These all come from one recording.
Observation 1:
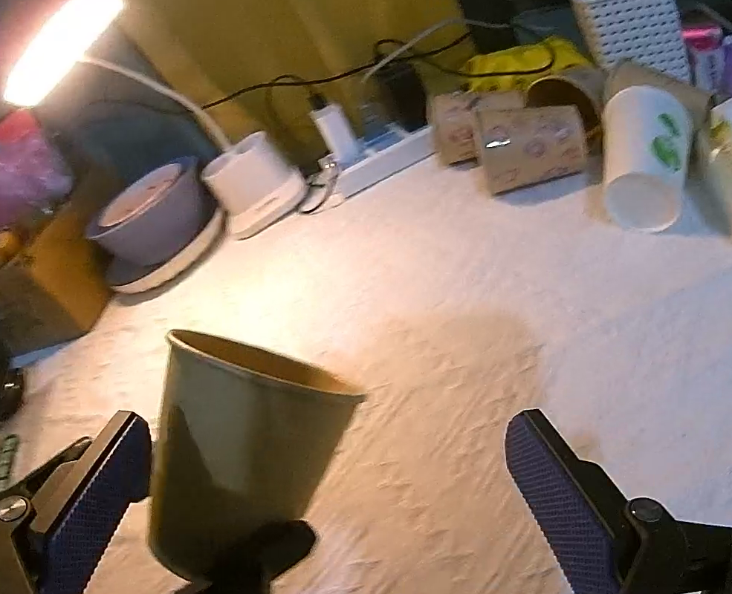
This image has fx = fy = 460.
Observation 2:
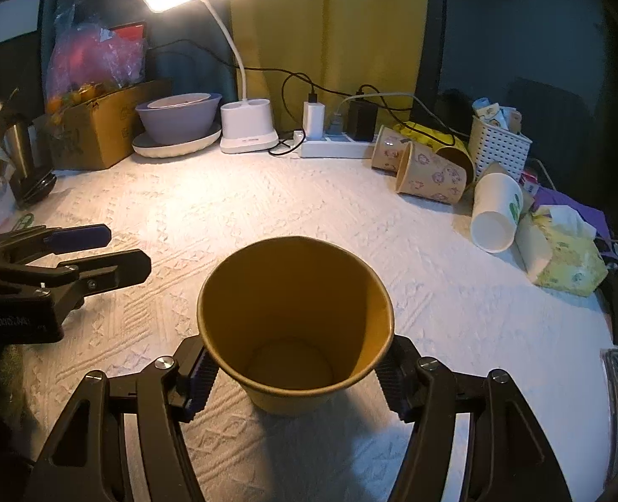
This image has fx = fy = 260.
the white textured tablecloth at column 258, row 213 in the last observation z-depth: 264 millimetres
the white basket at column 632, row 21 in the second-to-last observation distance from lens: 303 millimetres
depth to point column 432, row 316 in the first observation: 292 millimetres
